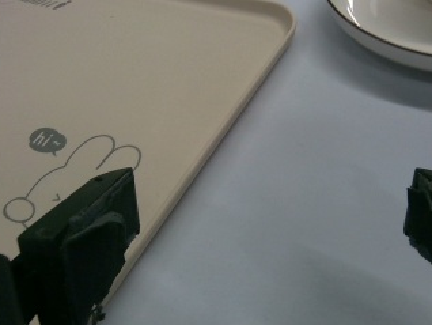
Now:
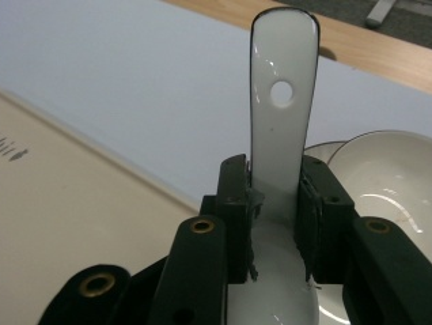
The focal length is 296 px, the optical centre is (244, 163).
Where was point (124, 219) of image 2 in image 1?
[179, 28]
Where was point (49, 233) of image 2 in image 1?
[99, 48]
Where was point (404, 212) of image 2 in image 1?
out of view
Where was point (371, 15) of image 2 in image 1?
out of view
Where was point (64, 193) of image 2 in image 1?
[112, 21]
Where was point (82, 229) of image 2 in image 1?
[134, 40]
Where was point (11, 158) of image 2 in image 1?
[55, 7]
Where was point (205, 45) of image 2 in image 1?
out of view
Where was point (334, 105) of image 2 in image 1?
out of view
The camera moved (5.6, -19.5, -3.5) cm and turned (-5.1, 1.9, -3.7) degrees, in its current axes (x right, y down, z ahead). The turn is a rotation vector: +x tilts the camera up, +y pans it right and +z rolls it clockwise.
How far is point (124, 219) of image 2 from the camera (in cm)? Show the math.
Same point in image 1: (179, 28)
Lens distortion: small
Without the rotation = (179, 28) rotated by (5.1, -1.9, 3.7) degrees = (176, -11)
Shift in y = -11 - 219 = -230 px
Pixels from centre = -11 - 163 = -174 px
Depth = (focal length * move down - pixels from centre * move ahead) / shift = (296 * (-19.5) - (-174) * (-3.5)) / (-230) = (-5772 - 609) / (-230) = -6381 / (-230) = 27.7 cm
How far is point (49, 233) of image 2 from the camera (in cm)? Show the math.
Same point in image 1: (99, 48)
Lens distortion: small
Without the rotation = (99, 48) rotated by (5.1, -1.9, 3.7) degrees = (89, 4)
Shift in y = 4 - 233 = -229 px
Pixels from centre = 4 - 163 = -159 px
Depth = (focal length * move down - pixels from centre * move ahead) / shift = (296 * (-19.5) - (-159) * (-3.5)) / (-229) = (-5772 - 556.5) / (-229) = -6328.5 / (-229) = 27.6 cm
